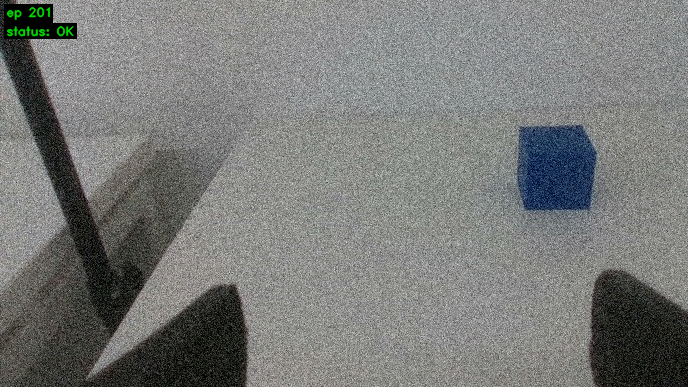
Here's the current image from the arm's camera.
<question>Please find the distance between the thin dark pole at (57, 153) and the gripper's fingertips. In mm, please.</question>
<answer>396</answer>
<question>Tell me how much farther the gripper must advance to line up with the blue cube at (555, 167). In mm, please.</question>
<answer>315</answer>
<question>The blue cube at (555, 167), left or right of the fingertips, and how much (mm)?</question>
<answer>right: 113</answer>
